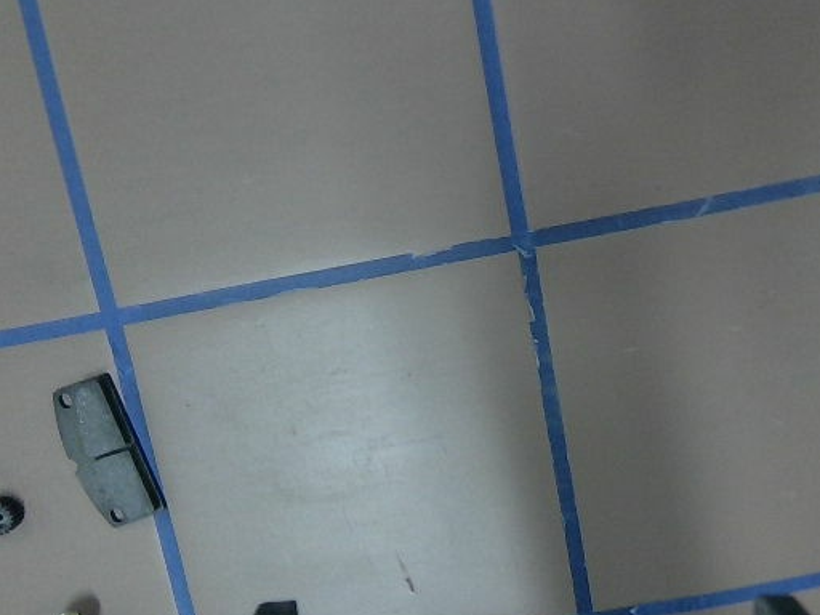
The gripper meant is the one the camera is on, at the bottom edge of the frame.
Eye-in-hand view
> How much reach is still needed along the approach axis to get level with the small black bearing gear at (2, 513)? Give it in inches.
about 10.8 inches
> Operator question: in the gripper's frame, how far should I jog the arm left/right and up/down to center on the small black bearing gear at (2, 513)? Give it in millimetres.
290 millimetres to the left; 73 millimetres down
